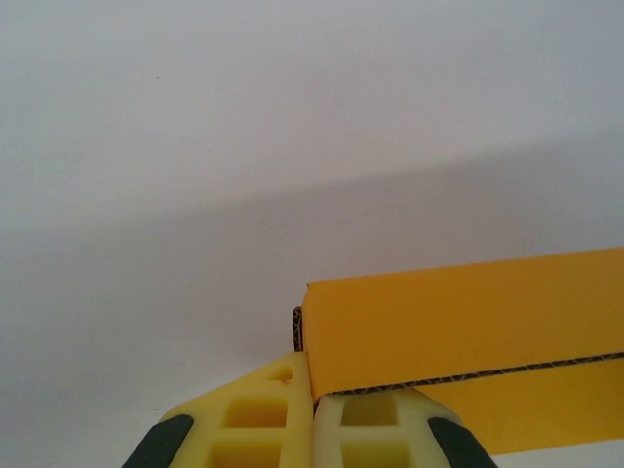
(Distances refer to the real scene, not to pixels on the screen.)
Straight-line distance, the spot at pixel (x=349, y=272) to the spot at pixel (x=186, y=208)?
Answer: 3.8in
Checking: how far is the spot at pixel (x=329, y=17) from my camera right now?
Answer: 10.3in
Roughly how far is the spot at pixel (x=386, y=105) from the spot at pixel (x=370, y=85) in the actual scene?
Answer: 0.7in
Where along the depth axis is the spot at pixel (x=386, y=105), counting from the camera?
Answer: 9.6in
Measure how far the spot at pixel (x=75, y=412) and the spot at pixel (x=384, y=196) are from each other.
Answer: 7.5in
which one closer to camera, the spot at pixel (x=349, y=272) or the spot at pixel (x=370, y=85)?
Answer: the spot at pixel (x=349, y=272)
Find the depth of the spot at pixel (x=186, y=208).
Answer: 8.2in
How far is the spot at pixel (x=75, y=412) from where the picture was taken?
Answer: 6.8in
